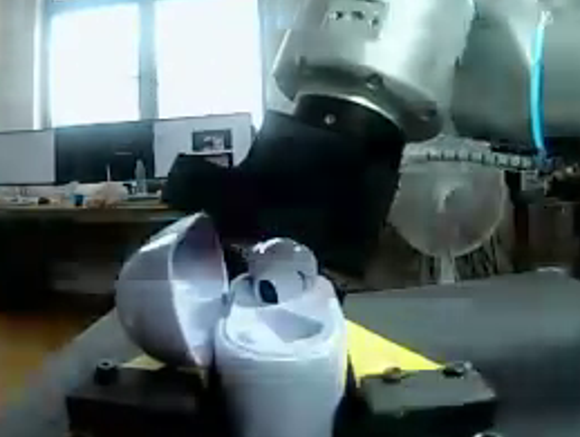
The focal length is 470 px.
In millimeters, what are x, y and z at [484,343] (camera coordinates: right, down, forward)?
(207, 140, 465)

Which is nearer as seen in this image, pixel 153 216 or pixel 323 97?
pixel 323 97

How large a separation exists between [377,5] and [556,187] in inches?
65.51

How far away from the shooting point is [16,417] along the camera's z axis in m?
0.341

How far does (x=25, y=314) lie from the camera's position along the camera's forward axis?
8.440ft

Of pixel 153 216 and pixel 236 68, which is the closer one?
pixel 153 216

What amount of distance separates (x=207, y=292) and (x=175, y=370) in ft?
0.061

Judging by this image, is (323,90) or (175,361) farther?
(323,90)

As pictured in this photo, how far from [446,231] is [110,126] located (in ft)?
6.868

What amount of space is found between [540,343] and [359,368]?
17.18 inches

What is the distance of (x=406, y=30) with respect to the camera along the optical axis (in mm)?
201

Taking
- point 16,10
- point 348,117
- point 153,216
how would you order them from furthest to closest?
point 16,10
point 153,216
point 348,117

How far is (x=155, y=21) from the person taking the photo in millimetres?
2827

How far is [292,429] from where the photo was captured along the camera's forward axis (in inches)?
3.55

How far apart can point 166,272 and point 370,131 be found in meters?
0.152

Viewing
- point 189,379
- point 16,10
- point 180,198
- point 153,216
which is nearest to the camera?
point 189,379

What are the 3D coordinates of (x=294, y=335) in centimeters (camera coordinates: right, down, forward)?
(0.1, 2.3, 9.2)

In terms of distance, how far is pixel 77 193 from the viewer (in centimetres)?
232.0

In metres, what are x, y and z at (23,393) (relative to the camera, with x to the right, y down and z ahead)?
(-0.255, 0.181, 0.387)

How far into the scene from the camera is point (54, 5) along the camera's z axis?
2828 millimetres

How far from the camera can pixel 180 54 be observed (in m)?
2.851

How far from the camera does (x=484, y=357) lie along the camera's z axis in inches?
17.08

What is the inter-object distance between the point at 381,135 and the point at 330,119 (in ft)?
0.086
